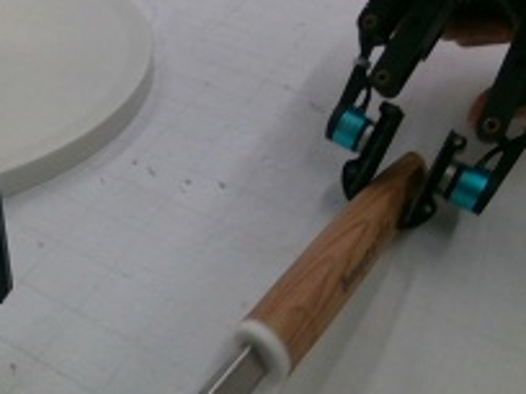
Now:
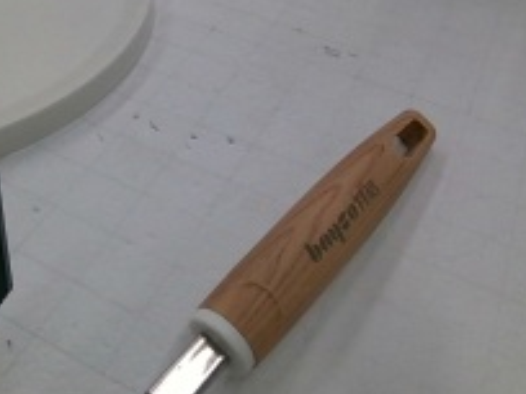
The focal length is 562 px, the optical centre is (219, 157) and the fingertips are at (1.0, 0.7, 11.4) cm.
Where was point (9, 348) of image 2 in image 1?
[12, 372]
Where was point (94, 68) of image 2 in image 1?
[97, 117]
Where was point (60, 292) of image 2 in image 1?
[62, 320]
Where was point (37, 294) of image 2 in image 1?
[40, 322]
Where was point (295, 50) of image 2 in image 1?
[283, 105]
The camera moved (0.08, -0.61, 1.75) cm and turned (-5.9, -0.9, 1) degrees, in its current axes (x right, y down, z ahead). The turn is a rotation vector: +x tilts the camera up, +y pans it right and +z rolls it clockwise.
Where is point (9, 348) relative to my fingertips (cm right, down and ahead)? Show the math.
Match in image 1: (12, 372)
Lens distortion: small
Without the rotation = (12, 372) rotated by (5.9, 0.9, -1) degrees = (32, 310)
Shift in y = 310 - 348 = -38 px
Pixels from centre = 310 - 157 = 153 px
Depth = (focal length * move down - pixels from centre * move ahead) / shift = (562 * (-0.61) - 153 * 1.75) / (-38) = (-342.82 - 267.75) / (-38) = -610.57 / (-38) = 16.1 cm
Right of the camera = (x - centre x) * depth / focal length = (9 - 219) * 16.1 / 562 = -6.0 cm
Down from the camera = (y - centre y) * depth / focal length = (348 - 157) * 16.1 / 562 = 5.5 cm
Offset = (right, down, depth) - fingertips = (-6.0, 5.5, 16.1) - (1.0, 0.7, 11.4) = (-7.0, 4.8, 4.7) cm
Between the fingers? no
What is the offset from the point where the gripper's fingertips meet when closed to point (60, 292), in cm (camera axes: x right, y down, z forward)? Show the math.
Match in image 1: (62, 320)
Lens distortion: small
Without the rotation = (62, 320) rotated by (5.9, 0.9, -1) degrees = (77, 261)
Shift in y = 261 - 292 = -31 px
Pixels from centre = 261 - 157 = 104 px
Depth = (focal length * move down - pixels from centre * move ahead) / shift = (562 * (-0.61) - 104 * 1.75) / (-31) = (-342.82 - 182) / (-31) = -524.82 / (-31) = 16.9 cm
Right of the camera = (x - centre x) * depth / focal length = (60 - 219) * 16.9 / 562 = -4.8 cm
Down from the camera = (y - centre y) * depth / focal length = (292 - 157) * 16.9 / 562 = 4.1 cm
Offset = (right, down, depth) - fingertips = (-4.8, 4.1, 16.9) - (1.0, 0.7, 11.4) = (-5.8, 3.4, 5.5) cm
Between the fingers? no
